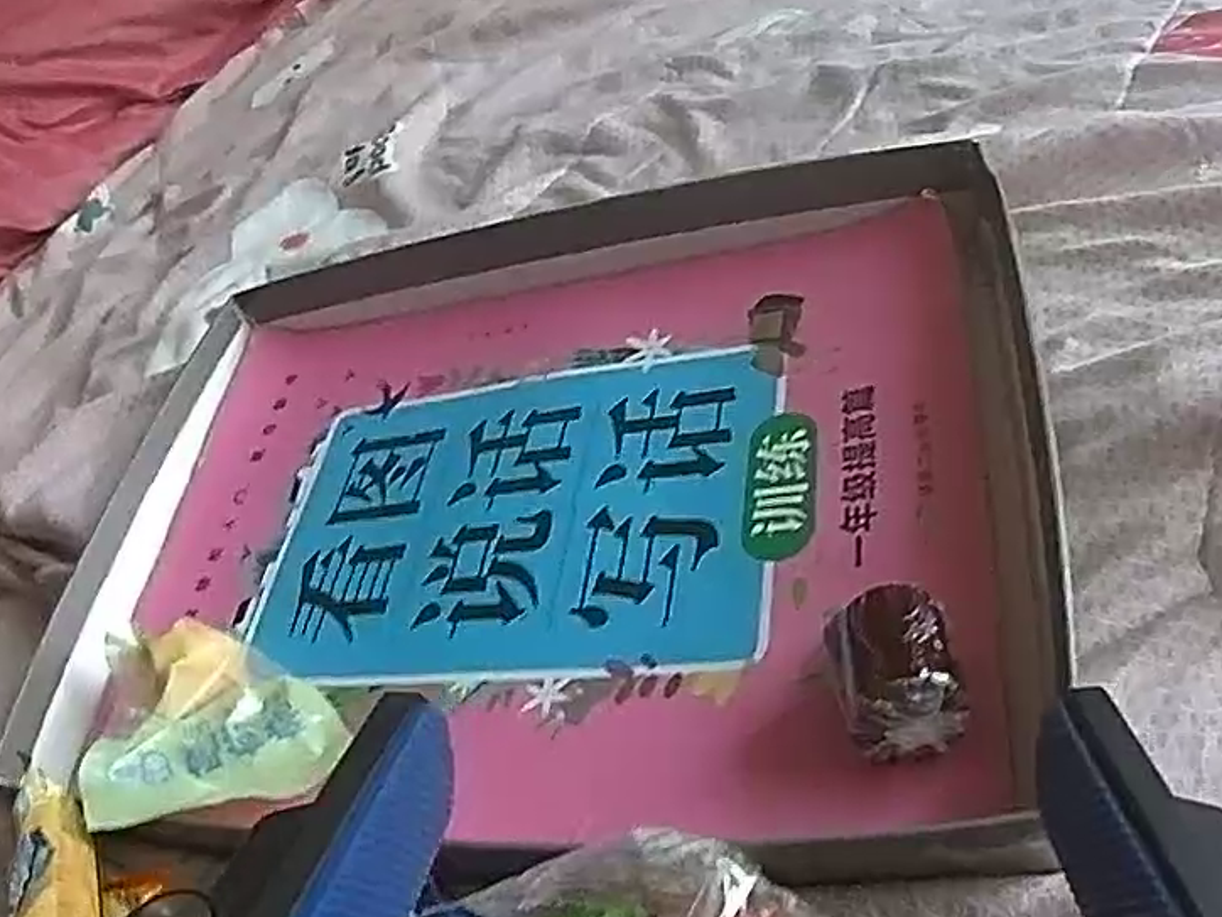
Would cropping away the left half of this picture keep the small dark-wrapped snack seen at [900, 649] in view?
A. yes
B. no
A.
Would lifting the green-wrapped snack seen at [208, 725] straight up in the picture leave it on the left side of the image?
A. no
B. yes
B.
